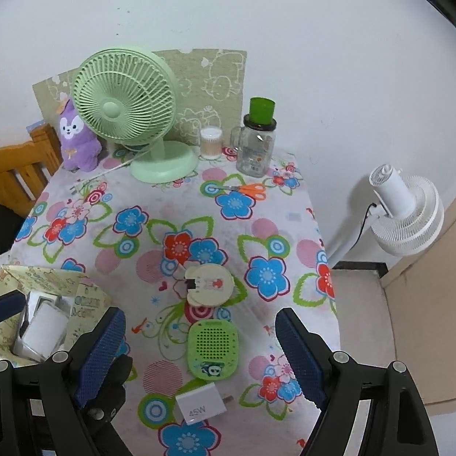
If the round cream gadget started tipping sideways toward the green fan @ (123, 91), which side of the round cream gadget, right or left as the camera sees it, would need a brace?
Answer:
left
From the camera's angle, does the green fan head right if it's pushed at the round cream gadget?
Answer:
yes
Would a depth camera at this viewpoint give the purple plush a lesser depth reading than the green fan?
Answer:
no
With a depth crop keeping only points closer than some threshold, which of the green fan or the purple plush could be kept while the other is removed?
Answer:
the green fan
